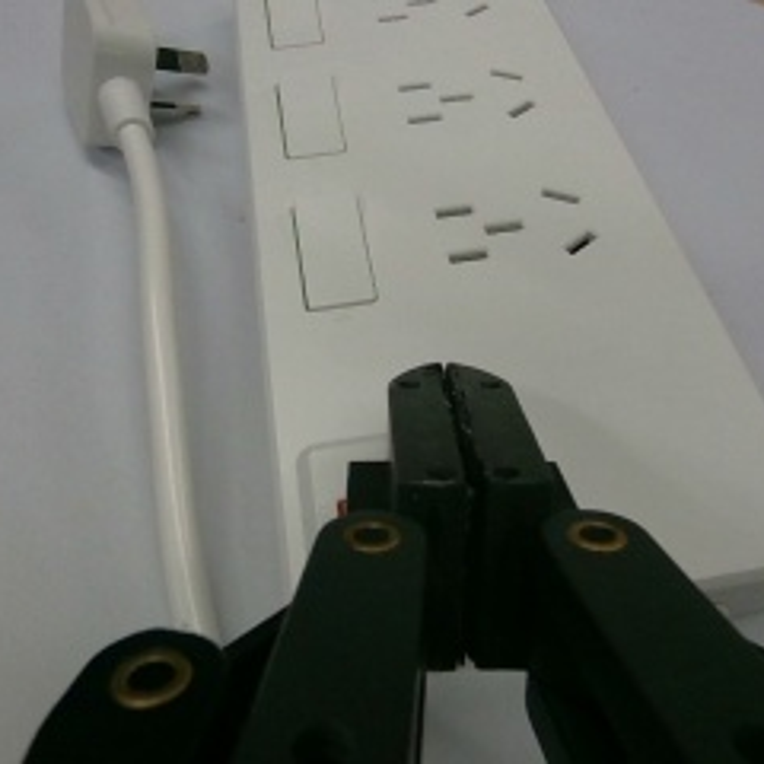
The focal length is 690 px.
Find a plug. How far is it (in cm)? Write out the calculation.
Pixel: (116, 55)
Edges: (65, 73), (205, 73)
Size in pixels = 205 − 65 = 140 px
Physical size ≈ 3.7 cm
Depth = focal length × physical size ÷ size in pixels = 690 × 3.7 ÷ 140 = 18.2 cm
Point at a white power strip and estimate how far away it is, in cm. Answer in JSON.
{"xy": [466, 243], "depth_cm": 13.9}
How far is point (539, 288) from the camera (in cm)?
13.3
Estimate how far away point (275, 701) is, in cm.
5.0
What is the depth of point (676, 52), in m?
0.218
